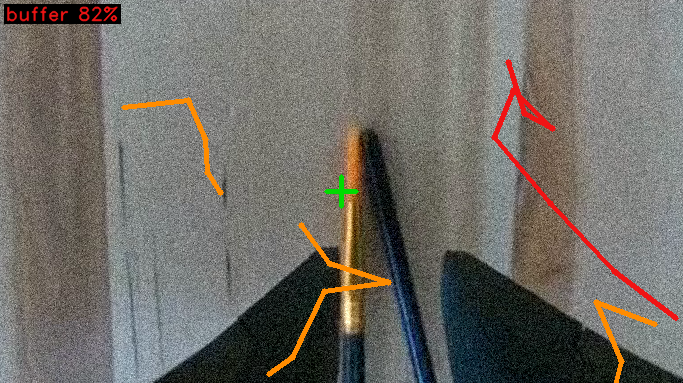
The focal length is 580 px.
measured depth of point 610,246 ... 13.6 cm
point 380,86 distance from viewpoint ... 12.1 cm
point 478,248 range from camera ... 13.0 cm
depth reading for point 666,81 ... 13.2 cm
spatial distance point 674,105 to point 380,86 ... 7.0 cm
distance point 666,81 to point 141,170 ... 11.8 cm
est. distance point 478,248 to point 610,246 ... 3.3 cm
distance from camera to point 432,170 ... 12.6 cm
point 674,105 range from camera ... 13.3 cm
